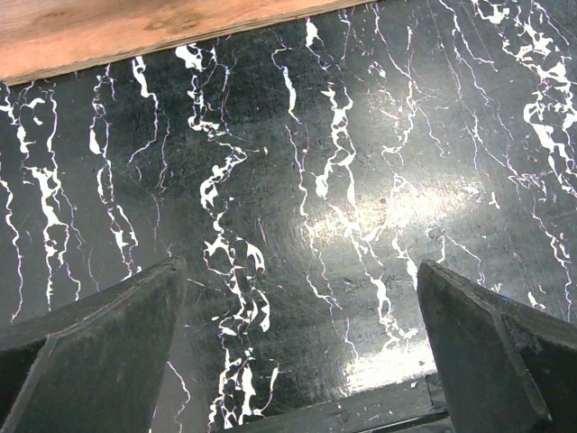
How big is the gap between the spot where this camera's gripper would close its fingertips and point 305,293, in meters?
0.20

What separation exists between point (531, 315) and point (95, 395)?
10.0 cm

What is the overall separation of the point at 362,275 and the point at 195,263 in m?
0.15

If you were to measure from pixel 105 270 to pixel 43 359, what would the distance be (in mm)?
317

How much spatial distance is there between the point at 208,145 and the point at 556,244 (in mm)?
335

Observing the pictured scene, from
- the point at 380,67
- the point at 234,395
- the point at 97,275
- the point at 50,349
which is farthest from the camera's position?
the point at 380,67

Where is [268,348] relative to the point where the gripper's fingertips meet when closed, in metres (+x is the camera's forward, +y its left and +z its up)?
(0.188, 0.022, -0.095)

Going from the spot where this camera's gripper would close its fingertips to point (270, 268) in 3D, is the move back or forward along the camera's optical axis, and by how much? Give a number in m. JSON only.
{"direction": "forward", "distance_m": 0.202}

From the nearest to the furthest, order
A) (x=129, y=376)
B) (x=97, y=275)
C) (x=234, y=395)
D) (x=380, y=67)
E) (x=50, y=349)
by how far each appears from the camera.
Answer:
(x=50, y=349)
(x=129, y=376)
(x=234, y=395)
(x=97, y=275)
(x=380, y=67)

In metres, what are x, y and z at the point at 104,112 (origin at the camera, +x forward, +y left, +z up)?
(0.393, 0.182, 0.103)

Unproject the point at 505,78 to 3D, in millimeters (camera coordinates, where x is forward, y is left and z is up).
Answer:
(375, -215, 137)

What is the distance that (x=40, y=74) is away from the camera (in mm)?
399

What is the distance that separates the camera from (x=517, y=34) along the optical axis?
0.38 meters

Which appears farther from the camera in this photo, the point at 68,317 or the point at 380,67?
the point at 380,67

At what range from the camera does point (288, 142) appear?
0.38m

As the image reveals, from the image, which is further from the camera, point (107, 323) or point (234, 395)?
point (234, 395)

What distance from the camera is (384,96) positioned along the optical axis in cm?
37.8

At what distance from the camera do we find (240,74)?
1.287 ft

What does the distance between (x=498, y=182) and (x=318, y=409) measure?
0.26 metres

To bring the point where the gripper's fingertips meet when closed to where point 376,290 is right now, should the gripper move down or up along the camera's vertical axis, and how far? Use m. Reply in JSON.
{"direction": "down", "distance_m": 0.047}

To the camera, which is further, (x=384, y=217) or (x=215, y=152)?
(x=215, y=152)

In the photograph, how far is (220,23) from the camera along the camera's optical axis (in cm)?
39.3

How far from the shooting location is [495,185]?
353 millimetres

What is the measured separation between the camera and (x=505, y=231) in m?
0.34

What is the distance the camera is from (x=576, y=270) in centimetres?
33.3

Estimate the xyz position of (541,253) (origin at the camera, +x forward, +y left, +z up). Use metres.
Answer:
(0.338, -0.228, -0.033)

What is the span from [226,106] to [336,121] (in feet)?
0.36
